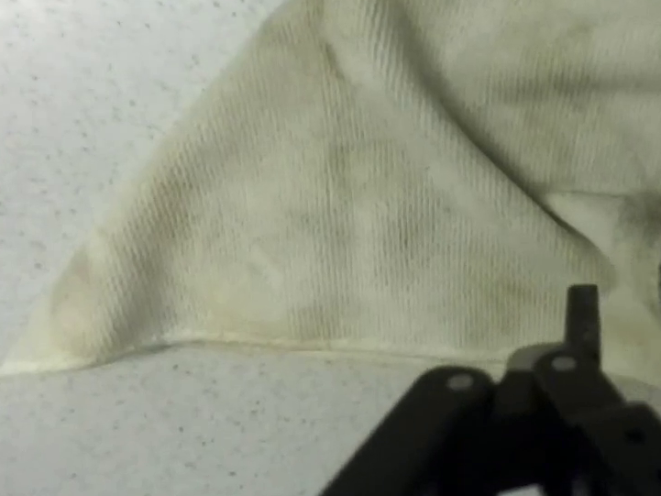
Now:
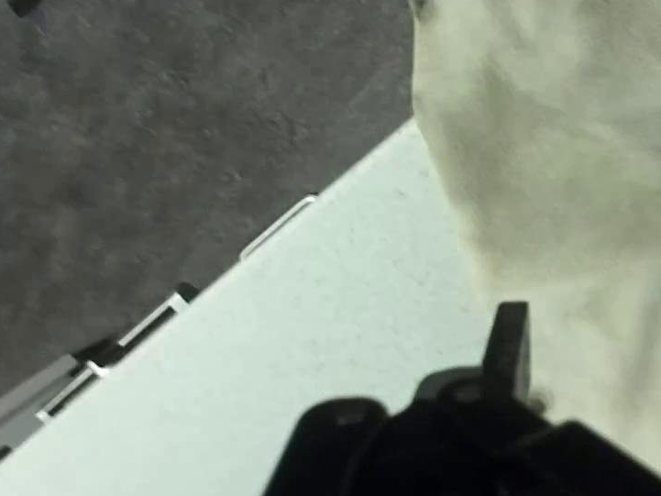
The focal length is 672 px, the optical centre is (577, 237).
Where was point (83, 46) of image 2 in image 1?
out of view
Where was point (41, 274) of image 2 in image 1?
out of view
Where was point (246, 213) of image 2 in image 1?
out of view
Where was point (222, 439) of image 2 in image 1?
out of view
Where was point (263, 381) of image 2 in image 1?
out of view
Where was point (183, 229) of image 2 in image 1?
out of view
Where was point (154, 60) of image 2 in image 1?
out of view
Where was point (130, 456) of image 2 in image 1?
out of view
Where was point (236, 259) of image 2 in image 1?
out of view
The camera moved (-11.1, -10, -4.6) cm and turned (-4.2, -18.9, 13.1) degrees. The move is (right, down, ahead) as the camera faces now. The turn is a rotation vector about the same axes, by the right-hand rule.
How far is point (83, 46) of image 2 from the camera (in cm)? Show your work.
Match in image 1: out of view, so can't triangulate
Depth ≈ 148.0 cm
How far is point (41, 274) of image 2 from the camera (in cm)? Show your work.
Match in image 1: out of view, so can't triangulate
Depth ≈ 187.6 cm
